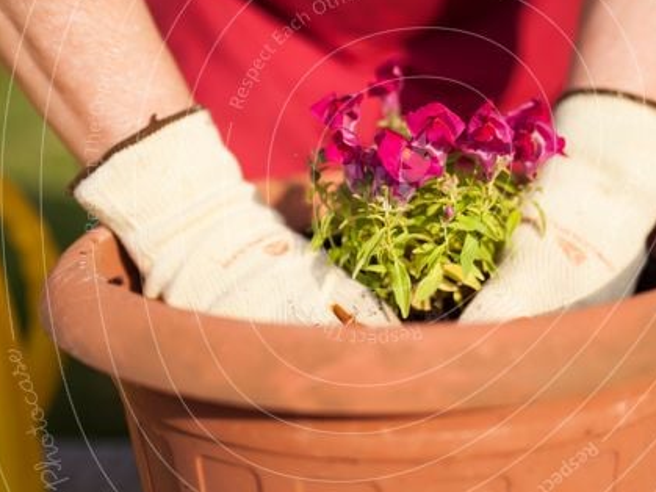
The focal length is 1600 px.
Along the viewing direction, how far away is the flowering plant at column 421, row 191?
87.8 cm
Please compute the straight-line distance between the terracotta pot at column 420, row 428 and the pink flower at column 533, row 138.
18.2 cm
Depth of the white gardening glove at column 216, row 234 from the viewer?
86.5 cm
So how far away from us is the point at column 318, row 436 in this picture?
78.9 cm
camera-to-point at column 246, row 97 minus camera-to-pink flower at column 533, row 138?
25.4 cm
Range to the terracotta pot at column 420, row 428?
78.4 cm
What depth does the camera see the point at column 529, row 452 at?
80.1 cm
